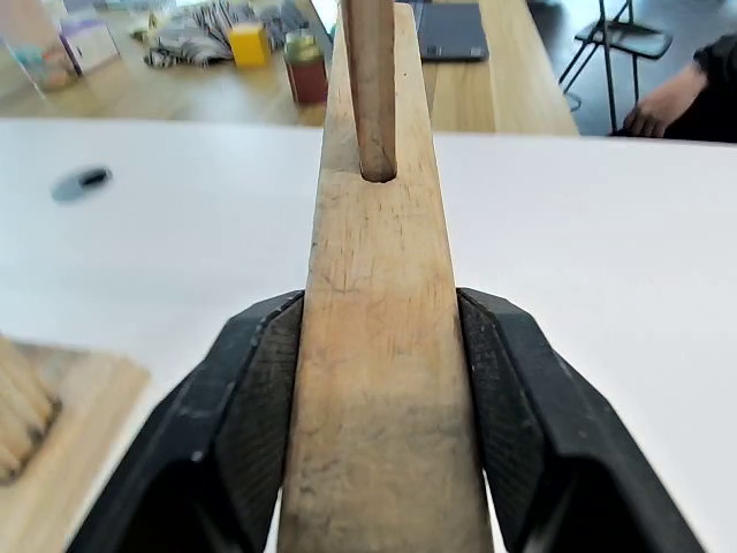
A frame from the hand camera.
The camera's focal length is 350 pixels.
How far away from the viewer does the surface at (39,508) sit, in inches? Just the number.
6.3
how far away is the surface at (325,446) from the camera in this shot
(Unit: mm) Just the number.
72
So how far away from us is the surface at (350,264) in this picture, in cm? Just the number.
9.8
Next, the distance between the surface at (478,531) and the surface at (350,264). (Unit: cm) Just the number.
6.7
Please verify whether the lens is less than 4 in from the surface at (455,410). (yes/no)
Yes.
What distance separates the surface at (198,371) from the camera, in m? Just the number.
0.062
